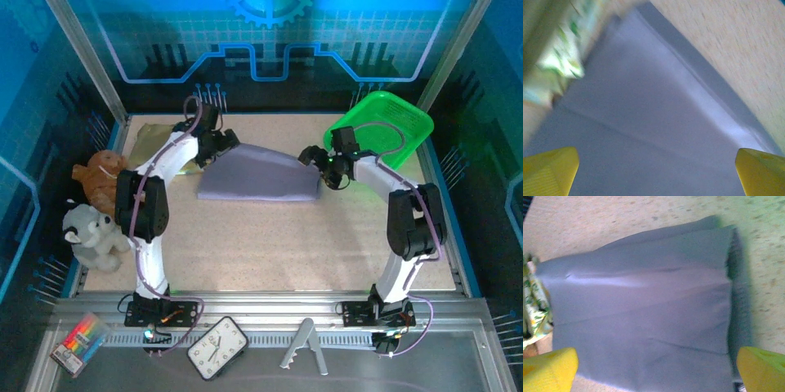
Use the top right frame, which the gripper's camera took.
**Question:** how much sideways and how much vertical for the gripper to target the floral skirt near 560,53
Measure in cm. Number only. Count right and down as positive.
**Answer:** -7.4, -4.8

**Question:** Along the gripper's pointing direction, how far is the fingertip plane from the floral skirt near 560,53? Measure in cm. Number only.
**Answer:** 5.5

